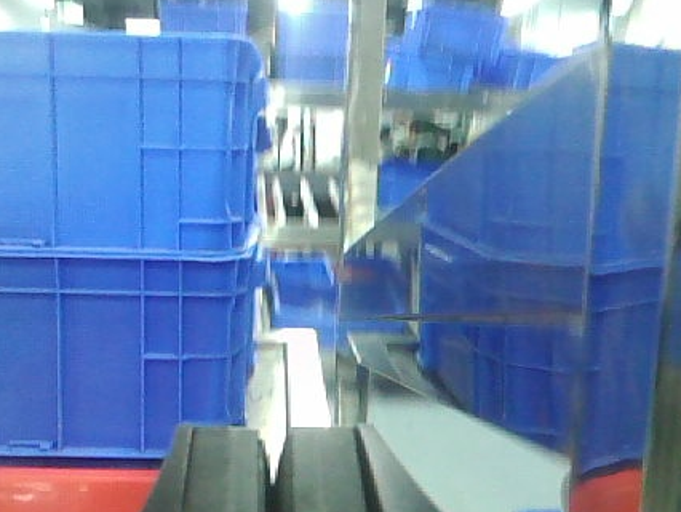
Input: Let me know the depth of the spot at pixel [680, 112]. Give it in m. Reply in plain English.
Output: From where the picture was taken, the spot at pixel [680, 112] is about 0.228 m away.
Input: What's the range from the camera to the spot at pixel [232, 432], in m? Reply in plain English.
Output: Looking through the camera, the spot at pixel [232, 432] is about 0.106 m away.
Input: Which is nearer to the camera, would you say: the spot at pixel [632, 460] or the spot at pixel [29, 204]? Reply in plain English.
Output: In the comparison between the spot at pixel [632, 460] and the spot at pixel [29, 204], the closer to the camera is the spot at pixel [632, 460].
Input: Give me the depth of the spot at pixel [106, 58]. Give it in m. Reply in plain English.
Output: The spot at pixel [106, 58] appears at a camera distance of 0.561 m.
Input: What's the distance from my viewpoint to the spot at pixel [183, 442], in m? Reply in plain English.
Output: Looking through the camera, the spot at pixel [183, 442] is about 0.104 m away.
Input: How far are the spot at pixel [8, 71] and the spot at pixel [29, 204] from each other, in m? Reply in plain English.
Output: A string stretched from the spot at pixel [8, 71] to the spot at pixel [29, 204] would measure 0.096 m.
